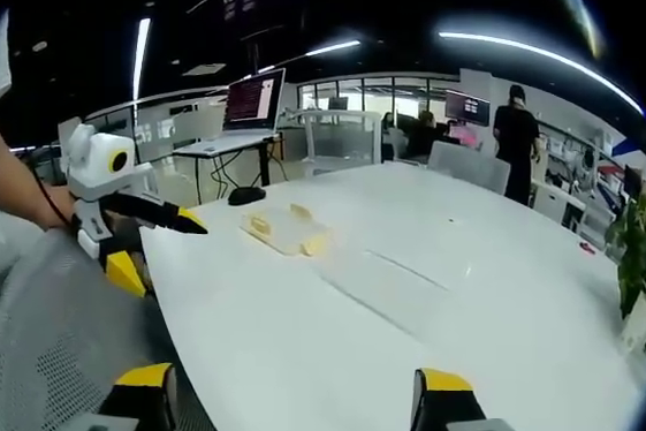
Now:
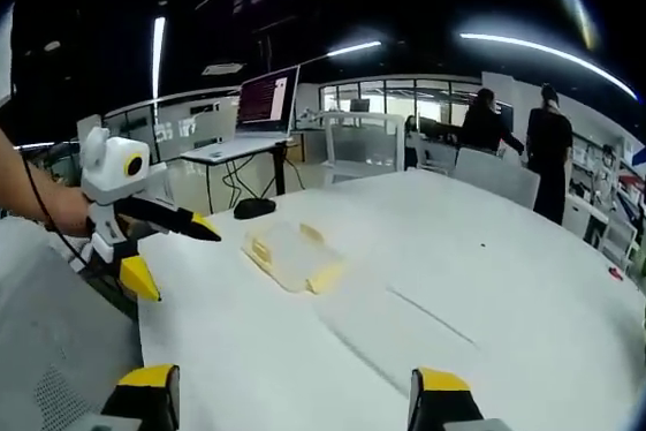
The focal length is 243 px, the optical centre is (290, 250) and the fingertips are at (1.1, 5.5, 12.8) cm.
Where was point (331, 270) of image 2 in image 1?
[322, 238]
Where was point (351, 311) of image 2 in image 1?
[341, 267]
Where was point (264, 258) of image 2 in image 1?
[262, 231]
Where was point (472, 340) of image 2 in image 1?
[448, 289]
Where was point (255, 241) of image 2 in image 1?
[254, 218]
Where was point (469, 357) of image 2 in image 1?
[445, 304]
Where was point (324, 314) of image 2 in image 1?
[318, 270]
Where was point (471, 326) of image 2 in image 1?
[446, 279]
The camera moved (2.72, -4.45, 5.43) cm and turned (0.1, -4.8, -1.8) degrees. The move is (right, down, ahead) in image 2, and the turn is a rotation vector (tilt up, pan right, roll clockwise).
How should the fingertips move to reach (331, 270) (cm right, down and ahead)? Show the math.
Same point in image 1: (322, 238)
Lens distortion: small
With the camera's turn undone = (322, 238) rotated by (-0.1, 4.8, 1.8) degrees = (343, 240)
Shift in y = 240 - 270 = -30 px
Pixels from centre = 240 - 250 = -10 px
Depth = (focal length × move down - pixels from centre × move ahead) / shift = (243 × (-4.45) - (-10) × 5.43) / (-30) = (-1081.35 - (-54.3)) / (-30) = -1027.05 / (-30) = 34.2 cm
Right of the camera = (x - centre x) × depth / focal length = (331 - 290) × 34.2 / 243 = 5.8 cm
Down from the camera = (y - centre y) × depth / focal length = (270 - 250) × 34.2 / 243 = 2.8 cm
Offset = (right, down, depth) - fingertips = (5.8, 2.8, 34.2) - (1.1, 5.5, 12.8) = (4.7, -2.7, 21.4) cm
Between the fingers? no
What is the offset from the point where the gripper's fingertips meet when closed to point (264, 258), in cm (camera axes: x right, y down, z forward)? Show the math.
Same point in image 1: (262, 231)
Lens distortion: small
With the camera's turn undone = (262, 231) rotated by (-0.1, 4.8, 1.8) degrees = (283, 231)
Shift in y = 231 - 258 = -27 px
Pixels from centre = 231 - 250 = -19 px
Depth = (focal length × move down - pixels from centre × move ahead) / shift = (243 × (-4.45) - (-19) × 5.43) / (-27) = (-1081.35 - (-103.17)) / (-27) = -978.18 / (-27) = 36.2 cm
Right of the camera = (x - centre x) × depth / focal length = (264 - 290) × 36.2 / 243 = -3.9 cm
Down from the camera = (y - centre y) × depth / focal length = (258 - 250) × 36.2 / 243 = 1.2 cm
Offset = (right, down, depth) - fingertips = (-3.9, 1.2, 36.2) - (1.1, 5.5, 12.8) = (-5.0, -4.3, 23.4) cm
Between the fingers? no
